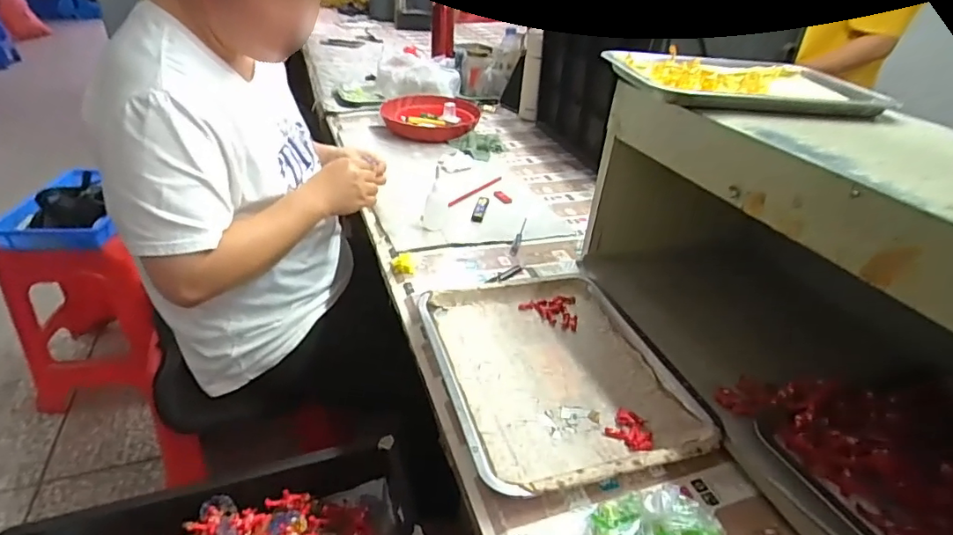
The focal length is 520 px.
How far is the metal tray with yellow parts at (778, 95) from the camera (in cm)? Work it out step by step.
Opposite edges: (617, 76), (893, 99)
Physical size ≈ 35.6 cm
Size in pixels = √((893 − 617)² + (99 − 76)²) = 277 px
Distance = focal length × physical size / size in pixels = 520 × 35.6 / 277 = 66.8 cm
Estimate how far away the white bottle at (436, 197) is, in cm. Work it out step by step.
Opposite edges: (441, 165), (424, 229)
Physical size ≈ 11.0 cm
Size in pixels = √((441 − 424)² + (229 − 165)²) = 66 px
Distance = focal length × physical size / size in pixels = 520 × 11.0 / 66 = 86.7 cm
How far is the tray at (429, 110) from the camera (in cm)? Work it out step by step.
Opposite edges: (379, 114), (479, 120)
Physical size ≈ 25.4 cm
Size in pixels = √((479 − 379)² + (120 − 114)²) = 100 px
Distance = focal length × physical size / size in pixels = 520 × 25.4 / 100 = 132.1 cm
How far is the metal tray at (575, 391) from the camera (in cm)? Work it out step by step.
Opposite edges: (476, 471), (705, 412)
Physical size ≈ 27.7 cm
Size in pixels = √((705 − 476)² + (471 − 412)²) = 236 px
Distance = focal length × physical size / size in pixels = 520 × 27.7 / 236 = 61.0 cm
